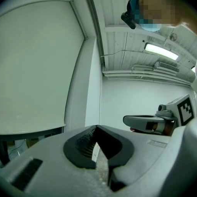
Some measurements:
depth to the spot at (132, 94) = 1.87 metres.
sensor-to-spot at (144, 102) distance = 1.74 metres.
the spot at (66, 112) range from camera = 0.50 metres.
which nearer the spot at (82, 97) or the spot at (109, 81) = The spot at (82, 97).
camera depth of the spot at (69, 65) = 0.47 metres.
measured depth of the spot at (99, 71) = 1.26 metres.
